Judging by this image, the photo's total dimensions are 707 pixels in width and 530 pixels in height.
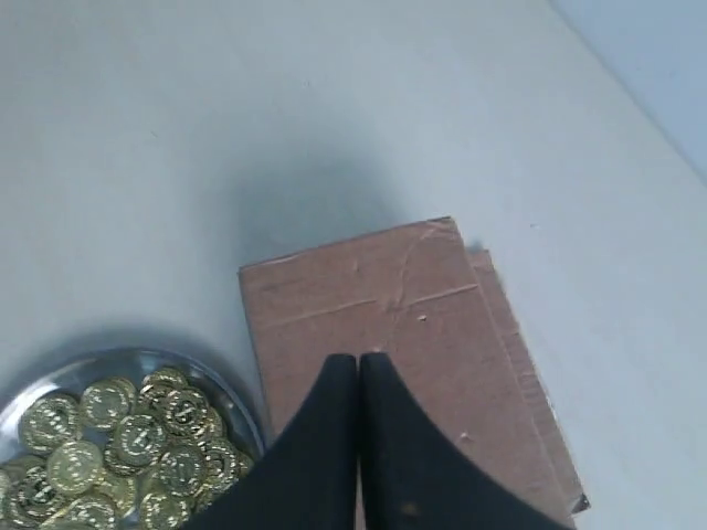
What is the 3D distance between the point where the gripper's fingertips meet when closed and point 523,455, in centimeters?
19.7

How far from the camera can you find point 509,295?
41.9cm

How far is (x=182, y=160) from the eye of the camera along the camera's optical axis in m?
0.45

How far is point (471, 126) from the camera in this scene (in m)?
0.47

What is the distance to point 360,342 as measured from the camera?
0.981ft

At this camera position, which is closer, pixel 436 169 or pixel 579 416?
pixel 579 416

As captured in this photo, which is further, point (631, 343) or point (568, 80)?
point (568, 80)

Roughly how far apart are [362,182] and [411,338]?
18.2 cm

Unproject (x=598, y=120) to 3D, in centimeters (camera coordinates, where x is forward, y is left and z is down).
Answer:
(47.4, -21.3, -10.7)

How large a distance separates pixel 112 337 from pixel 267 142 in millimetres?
195

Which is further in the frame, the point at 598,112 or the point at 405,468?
the point at 598,112

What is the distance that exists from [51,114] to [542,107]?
1.379ft

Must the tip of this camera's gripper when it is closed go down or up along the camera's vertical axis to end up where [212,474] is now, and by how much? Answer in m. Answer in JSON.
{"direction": "down", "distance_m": 0.116}

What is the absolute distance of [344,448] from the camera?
0.262ft

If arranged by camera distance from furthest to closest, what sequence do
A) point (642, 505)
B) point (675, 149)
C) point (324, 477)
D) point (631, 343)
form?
point (675, 149) > point (631, 343) > point (642, 505) > point (324, 477)

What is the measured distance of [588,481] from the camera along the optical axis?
0.38m

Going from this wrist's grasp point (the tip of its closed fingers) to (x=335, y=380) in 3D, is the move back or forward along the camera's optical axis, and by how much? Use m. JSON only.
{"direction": "back", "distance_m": 0.019}

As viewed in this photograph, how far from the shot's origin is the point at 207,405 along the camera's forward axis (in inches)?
14.81

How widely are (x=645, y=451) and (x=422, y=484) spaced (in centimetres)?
38.5

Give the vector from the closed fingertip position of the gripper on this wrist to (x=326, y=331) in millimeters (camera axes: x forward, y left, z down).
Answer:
(181, 15, 15)

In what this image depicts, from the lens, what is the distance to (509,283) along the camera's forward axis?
1.384 ft

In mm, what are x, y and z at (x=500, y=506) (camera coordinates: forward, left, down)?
(64, -17, 31)

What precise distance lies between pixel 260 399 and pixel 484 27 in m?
0.38

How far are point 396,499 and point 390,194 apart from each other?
38.7 centimetres

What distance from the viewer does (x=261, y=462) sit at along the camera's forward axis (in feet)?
0.25

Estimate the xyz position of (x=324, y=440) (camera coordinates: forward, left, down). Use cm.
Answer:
(8.1, 0.4, 2.9)

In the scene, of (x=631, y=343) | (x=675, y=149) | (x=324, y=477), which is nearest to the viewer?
(x=324, y=477)
